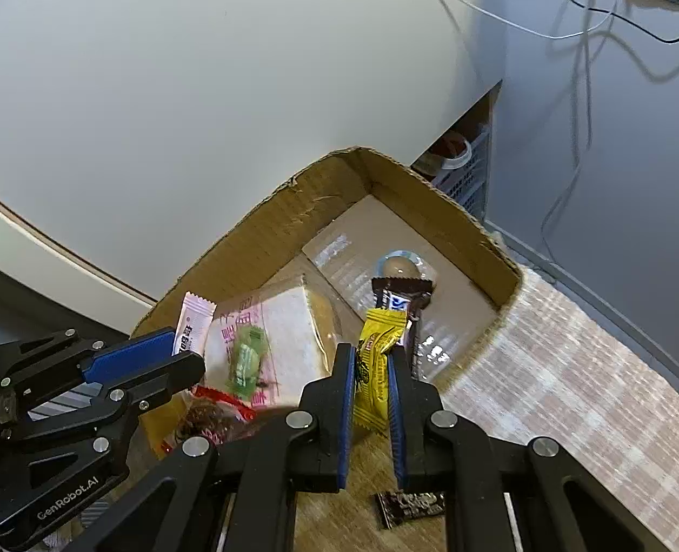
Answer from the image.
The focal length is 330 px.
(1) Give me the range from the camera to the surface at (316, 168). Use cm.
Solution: The surface at (316, 168) sits about 24.3 cm away.
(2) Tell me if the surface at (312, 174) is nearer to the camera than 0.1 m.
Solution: Nope.
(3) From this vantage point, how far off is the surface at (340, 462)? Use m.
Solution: Somewhere near 0.069 m.
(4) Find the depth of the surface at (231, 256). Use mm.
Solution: Its depth is about 249 mm.
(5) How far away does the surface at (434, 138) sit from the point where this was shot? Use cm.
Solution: The depth is 45.5 cm.
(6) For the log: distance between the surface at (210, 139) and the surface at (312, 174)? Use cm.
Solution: approx 9.1 cm
